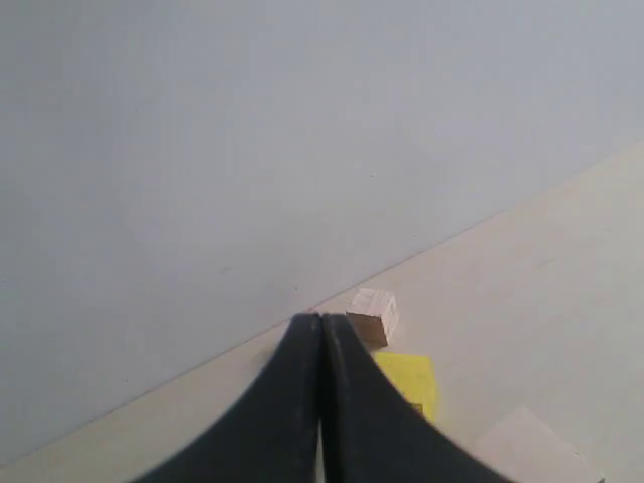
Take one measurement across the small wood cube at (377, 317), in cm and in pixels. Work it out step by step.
Actual span ≈ 6.5 cm
Edges: (351, 307), (395, 325)
Span in the image = √((395 - 351)² + (325 - 307)²) = 48 px
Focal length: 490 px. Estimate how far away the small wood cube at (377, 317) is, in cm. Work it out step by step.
Distance from the camera = focal length · actual span / span in the image = 490 · 6.5 / 48 = 66.4 cm
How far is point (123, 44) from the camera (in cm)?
50.8
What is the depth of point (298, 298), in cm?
73.2
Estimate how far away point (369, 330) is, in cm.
64.7
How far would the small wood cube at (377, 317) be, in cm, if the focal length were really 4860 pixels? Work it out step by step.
Distance from the camera = focal length · actual span / span in the image = 4860 · 6.5 / 48 = 658.1 cm
